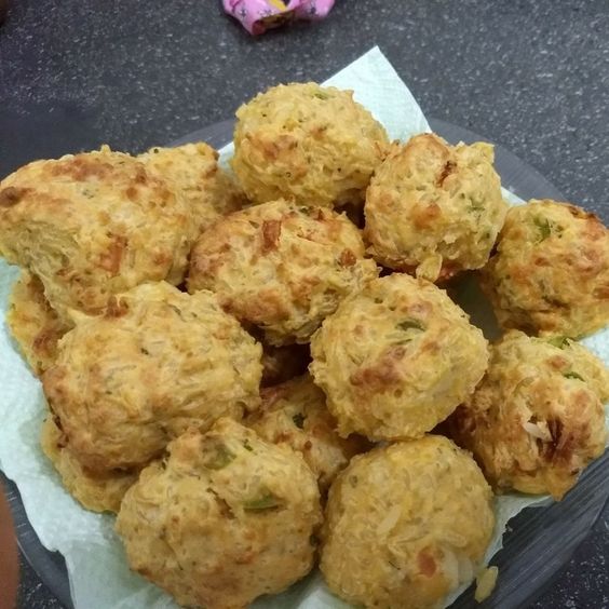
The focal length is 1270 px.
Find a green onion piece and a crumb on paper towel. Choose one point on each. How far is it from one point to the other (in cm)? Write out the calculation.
Green onion piece: at (262, 502), depth ≈ 37.3 cm
Crumb on paper towel: at (485, 583), depth ≈ 39.0 cm
Gap across the image ≈ 7.3 cm
Depth gap = 39.0 - 37.3 = 1.7 cm
Total distance = √(gap across the image² + depth gap²) = √(7.3² + 1.7²) = 7.5 cm
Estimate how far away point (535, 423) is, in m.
0.391
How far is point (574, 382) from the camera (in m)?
0.393
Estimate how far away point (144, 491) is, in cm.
38.0
